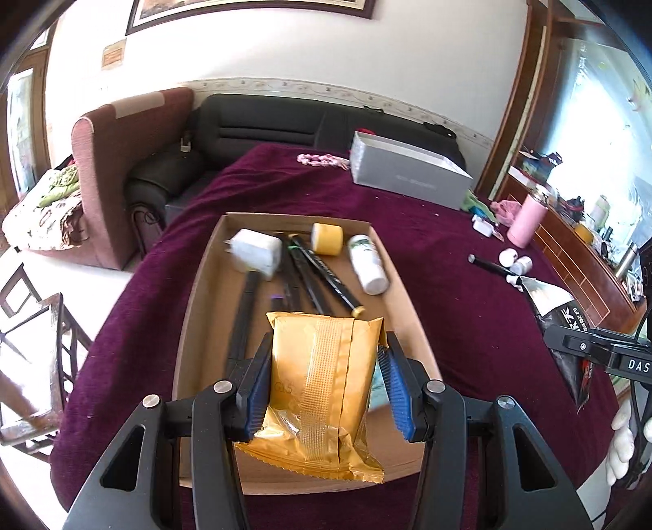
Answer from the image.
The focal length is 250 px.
Q: is the point at [130, 382] closer than 12 in to the camera
(A) No
(B) Yes
A: B
Q: Out of the point at [126, 216] and the point at [375, 155], which one is the farther away?
(A) the point at [126, 216]
(B) the point at [375, 155]
A: A
Q: Please report the distance between the lens and the point at [142, 288].
(A) 8 in
(B) 5 in
(C) 16 in
A: A
Q: What distance is the point at [510, 244] from the camera at?
(A) 40 in
(B) 20 in
(C) 78 in
A: B
Q: From this vantage point, how far off is the point at [349, 94]?
(A) 53 in
(B) 25 in
A: A
Q: Give an estimate of the distance between the point at [126, 216] and the point at [190, 422].
(A) 28 in
(B) 111 in
(C) 14 in
(D) 56 in
A: D
